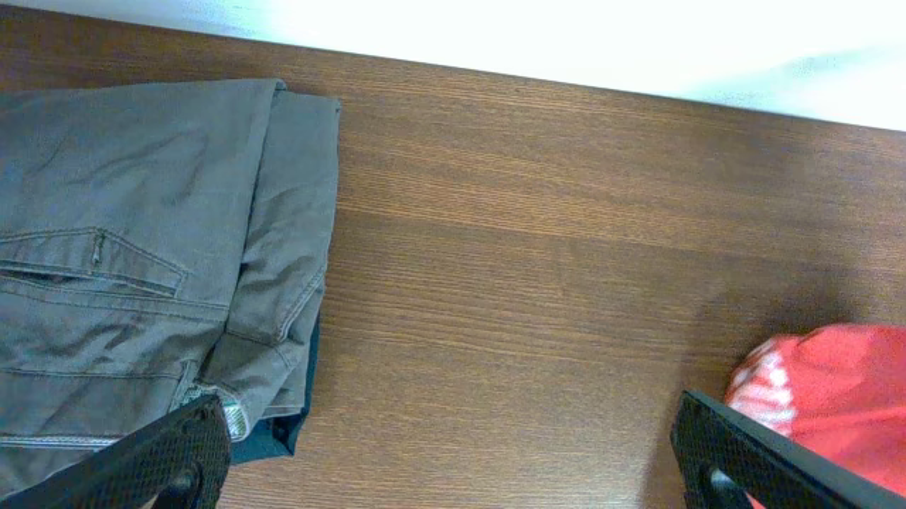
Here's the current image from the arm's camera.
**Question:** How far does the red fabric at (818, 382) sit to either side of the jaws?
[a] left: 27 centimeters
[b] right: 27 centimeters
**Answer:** [b]

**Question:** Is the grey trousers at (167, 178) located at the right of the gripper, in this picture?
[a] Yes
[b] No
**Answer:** [b]

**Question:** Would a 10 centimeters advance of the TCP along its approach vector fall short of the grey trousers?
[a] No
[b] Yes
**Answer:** [b]

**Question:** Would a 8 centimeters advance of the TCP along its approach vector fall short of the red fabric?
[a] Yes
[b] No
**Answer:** [a]

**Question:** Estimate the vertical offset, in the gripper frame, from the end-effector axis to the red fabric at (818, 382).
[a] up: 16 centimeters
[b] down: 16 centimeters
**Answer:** [b]

